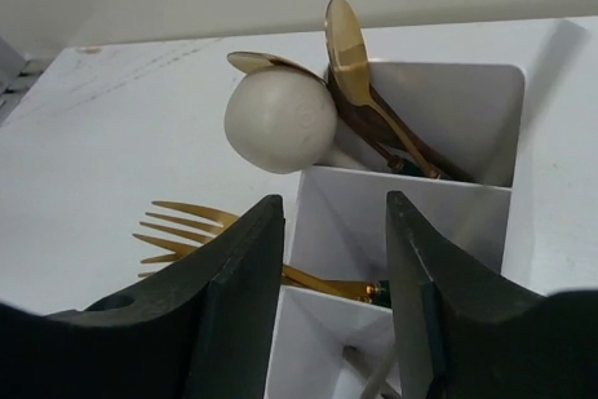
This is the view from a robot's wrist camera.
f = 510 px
[request] distance gripper fingertips→the gold spoon at (345, 41)? Give it in cm. No need to be exact. Return JSON.
[reply] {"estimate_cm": 9}
